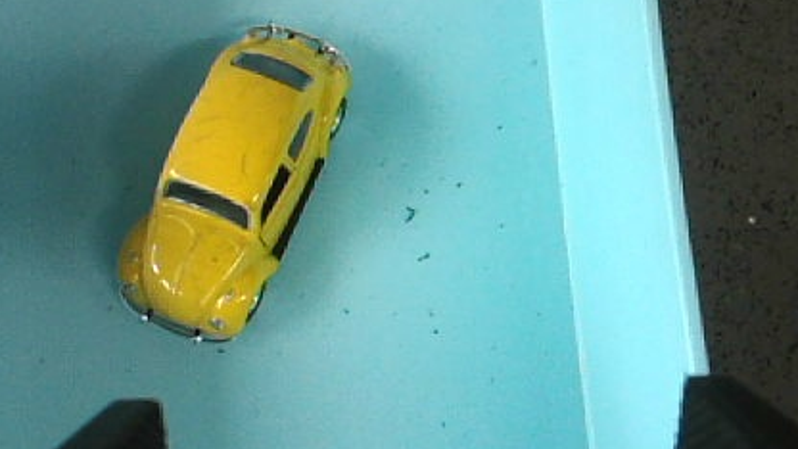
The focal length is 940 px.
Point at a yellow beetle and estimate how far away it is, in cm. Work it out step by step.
Pixel: (200, 259)
Edge pixels: (166, 327), (307, 35)
Apparent size = sqrt((307 - 166)^2 + (327 - 35)^2) = 324 px
Physical size: about 11.3 cm
Depth = focal length * physical size / apparent size = 940 * 11.3 / 324 = 32.8 cm
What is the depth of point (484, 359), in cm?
32.6
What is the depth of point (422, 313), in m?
0.330
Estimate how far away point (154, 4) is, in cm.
35.8
